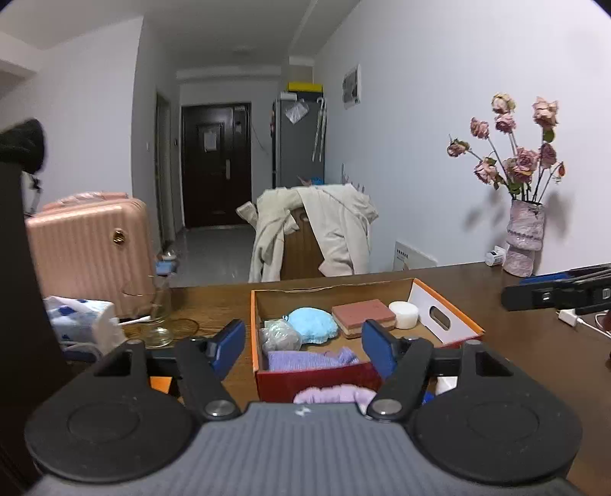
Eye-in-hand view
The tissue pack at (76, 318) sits one foot from the camera.
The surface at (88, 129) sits six feet from the camera.
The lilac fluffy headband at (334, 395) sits one foot from the camera.
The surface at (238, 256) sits eleven feet from the camera.
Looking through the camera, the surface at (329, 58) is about nine feet away.
